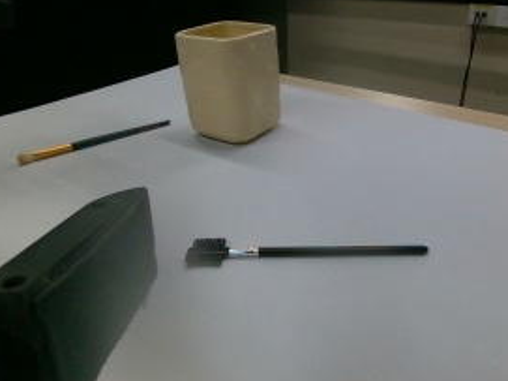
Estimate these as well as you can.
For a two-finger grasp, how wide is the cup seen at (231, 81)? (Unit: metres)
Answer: 0.10 metres
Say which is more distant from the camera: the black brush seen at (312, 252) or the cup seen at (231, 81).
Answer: the cup
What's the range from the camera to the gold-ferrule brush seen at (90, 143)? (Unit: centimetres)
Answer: 44 centimetres
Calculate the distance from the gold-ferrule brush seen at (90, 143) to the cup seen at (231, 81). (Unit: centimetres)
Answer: 18 centimetres
